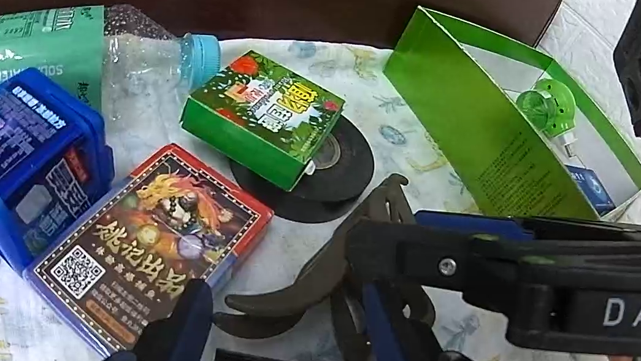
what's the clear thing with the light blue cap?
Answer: It's a plastic bottle with a green label.
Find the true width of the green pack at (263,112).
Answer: Roughly 5.9 cm.
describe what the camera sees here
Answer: A gripper is over a patterned cloth holding a plastic bottle, a blue container, a colorful box with a QR code, a small green box on a black disc, dark-handled tools and an open green box.
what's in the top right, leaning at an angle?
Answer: an open green box
